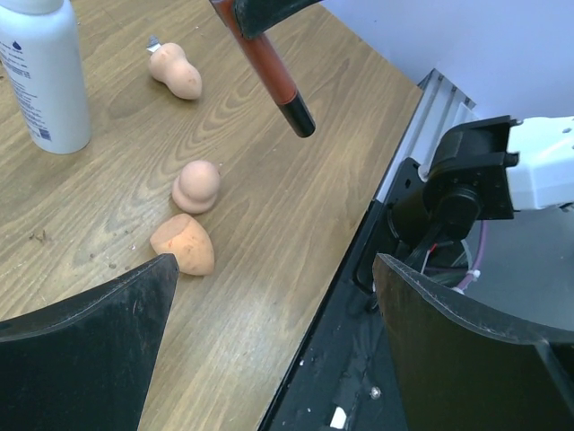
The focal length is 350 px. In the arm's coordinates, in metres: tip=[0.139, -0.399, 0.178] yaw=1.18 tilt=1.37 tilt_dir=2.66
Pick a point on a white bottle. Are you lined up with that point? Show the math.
White bottle: pixel (40, 57)
Spot straight below the gripper: (202, 327)
Gap right in the picture: about -0.129 m
Gap up in the picture: about 0.124 m
Picture right, in the arm's axes = (cos(yaw), sin(yaw)) = (cos(1.18), sin(1.18)) = (0.381, 0.925)
Picture up, in the arm's axes = (-sin(yaw), cos(yaw)) = (-0.925, 0.381)
Move = gap right * picture right + gap up * picture up = -0.129 * (0.381, 0.925) + 0.124 * (-0.925, 0.381) = (-0.164, -0.072) m
Goal = tip + move = (0.139, -0.399) + (-0.164, -0.072) = (-0.025, -0.471) m
Length of the move = sqrt((-0.164)^2 + (-0.072)^2) = 0.179 m
Lined up (within 0.02 m)? 0.179 >= 0.02, so no
